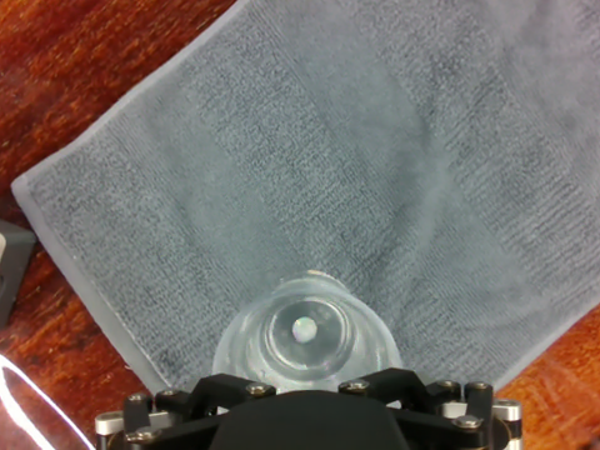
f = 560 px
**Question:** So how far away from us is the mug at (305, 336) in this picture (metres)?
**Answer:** 0.372

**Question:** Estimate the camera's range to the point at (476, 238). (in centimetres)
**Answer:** 39.4

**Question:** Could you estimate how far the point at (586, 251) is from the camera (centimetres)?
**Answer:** 39.4

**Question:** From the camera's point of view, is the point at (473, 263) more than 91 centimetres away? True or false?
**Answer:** false

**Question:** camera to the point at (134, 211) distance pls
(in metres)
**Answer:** 0.396

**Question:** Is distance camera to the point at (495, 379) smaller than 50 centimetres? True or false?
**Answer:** true

